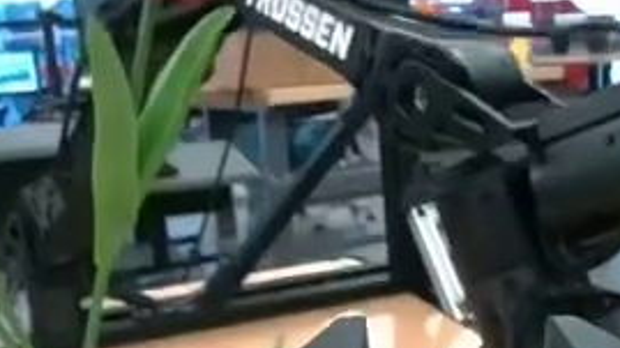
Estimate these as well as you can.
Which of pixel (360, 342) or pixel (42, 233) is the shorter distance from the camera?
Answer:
pixel (360, 342)
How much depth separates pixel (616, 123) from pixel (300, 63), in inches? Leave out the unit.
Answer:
89.3
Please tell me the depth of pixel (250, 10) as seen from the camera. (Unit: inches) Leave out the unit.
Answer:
18.5
